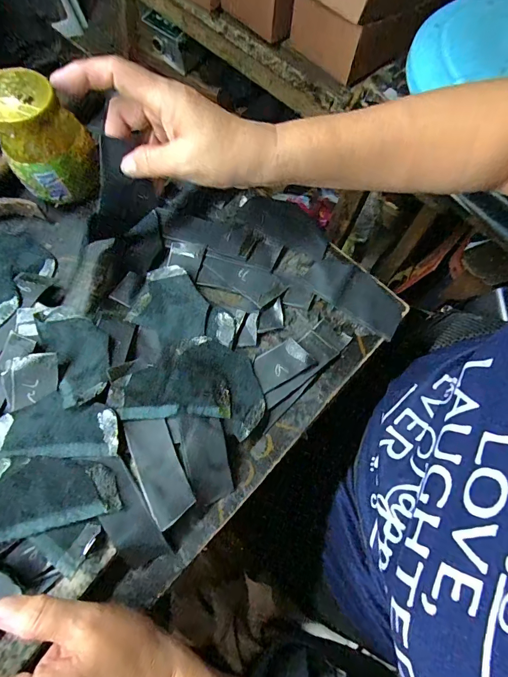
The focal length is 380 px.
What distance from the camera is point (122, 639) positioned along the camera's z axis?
225 mm

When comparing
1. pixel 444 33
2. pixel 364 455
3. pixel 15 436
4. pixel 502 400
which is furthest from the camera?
pixel 444 33

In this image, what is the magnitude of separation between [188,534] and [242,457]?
6.5 cm

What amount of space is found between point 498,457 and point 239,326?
198mm

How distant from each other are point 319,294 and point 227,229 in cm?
10.6

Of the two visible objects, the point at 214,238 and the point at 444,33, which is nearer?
the point at 214,238

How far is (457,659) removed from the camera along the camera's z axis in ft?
0.572

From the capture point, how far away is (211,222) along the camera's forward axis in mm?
356

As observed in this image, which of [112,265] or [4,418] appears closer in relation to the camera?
[4,418]

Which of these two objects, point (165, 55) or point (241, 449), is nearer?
point (241, 449)

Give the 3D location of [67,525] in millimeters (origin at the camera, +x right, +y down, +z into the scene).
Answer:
(-122, 122, 246)

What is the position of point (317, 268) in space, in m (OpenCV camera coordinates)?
(0.056, -0.062, 0.336)

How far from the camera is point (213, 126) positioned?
258 millimetres

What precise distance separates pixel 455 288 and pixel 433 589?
2.643ft

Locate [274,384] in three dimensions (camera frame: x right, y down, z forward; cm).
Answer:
(1.6, 3.7, 30.1)

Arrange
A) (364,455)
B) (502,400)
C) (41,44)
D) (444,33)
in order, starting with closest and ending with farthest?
(502,400)
(364,455)
(444,33)
(41,44)

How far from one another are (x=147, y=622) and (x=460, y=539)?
0.197 metres

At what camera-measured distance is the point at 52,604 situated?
0.717ft

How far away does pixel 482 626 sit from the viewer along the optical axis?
0.169 metres

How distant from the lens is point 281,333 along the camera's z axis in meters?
0.323

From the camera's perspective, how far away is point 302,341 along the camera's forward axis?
31.5 centimetres

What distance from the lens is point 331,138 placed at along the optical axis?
27.6 centimetres

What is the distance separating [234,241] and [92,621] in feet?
0.967
